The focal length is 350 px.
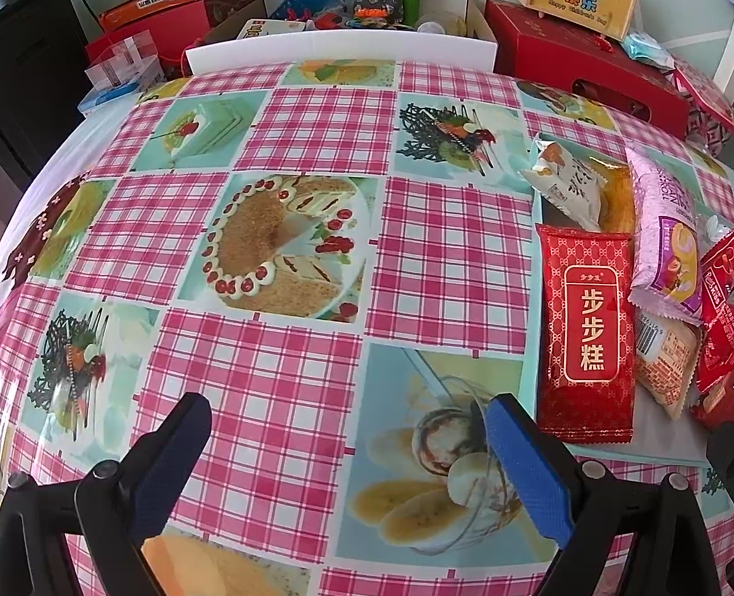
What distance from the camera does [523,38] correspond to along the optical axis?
334mm

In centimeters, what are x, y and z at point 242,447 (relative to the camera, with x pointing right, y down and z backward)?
(-6.4, 7.8, -16.1)

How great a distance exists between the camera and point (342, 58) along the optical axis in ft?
1.156

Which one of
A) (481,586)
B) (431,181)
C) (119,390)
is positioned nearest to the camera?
(481,586)

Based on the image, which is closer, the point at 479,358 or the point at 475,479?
the point at 475,479

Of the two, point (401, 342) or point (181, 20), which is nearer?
point (401, 342)

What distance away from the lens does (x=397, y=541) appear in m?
0.140

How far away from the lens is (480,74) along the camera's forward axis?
1.032 feet

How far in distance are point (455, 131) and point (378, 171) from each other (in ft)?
0.294

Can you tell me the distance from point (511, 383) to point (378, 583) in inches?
4.99

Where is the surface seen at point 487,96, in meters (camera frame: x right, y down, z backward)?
(0.123, -0.200, -0.294)

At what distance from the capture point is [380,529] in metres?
0.143

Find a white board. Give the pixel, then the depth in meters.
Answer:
(343, 49), 0.344 meters

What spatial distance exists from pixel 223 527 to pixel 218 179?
246 millimetres

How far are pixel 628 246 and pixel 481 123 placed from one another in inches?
7.29

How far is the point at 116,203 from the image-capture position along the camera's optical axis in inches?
9.79

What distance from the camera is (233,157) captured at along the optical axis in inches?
10.41

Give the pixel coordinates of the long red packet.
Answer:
(587,336)

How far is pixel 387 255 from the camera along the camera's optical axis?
0.214 m
